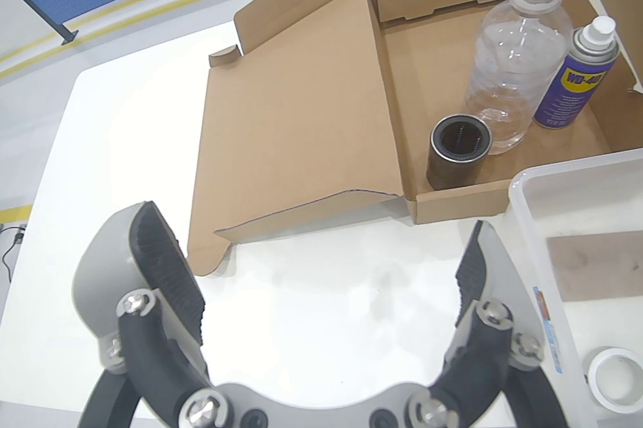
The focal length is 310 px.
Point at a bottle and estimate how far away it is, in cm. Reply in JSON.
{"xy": [517, 71], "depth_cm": 21.8}
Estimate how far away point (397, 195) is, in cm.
26.6
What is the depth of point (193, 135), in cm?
45.8
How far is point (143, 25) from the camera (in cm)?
229.9
